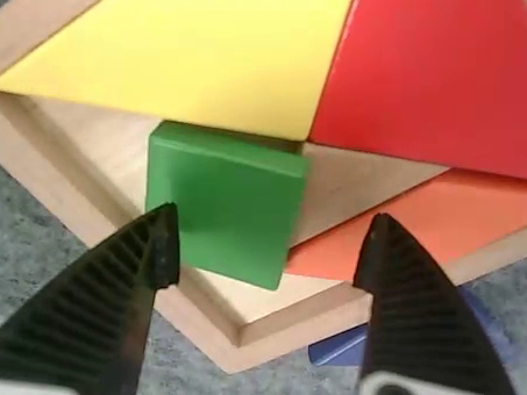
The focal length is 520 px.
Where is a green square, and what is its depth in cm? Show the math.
Location: (225, 203)
Endpoints: (146, 188), (295, 220)
Apparent span = sqrt((295 - 146)^2 + (220 - 188)^2) = 152 px
Real span: about 3.7 cm
Distance from the camera = focal length * real span / apparent span = 520 * 3.7 / 152 = 12.7 cm
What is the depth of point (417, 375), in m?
0.079
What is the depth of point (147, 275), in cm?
10.8
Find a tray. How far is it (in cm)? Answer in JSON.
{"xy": [16, 137], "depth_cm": 12.5}
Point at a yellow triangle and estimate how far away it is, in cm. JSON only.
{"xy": [215, 35], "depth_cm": 11.2}
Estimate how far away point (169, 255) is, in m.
0.117
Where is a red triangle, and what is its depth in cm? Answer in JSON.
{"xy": [448, 35], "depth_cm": 10.9}
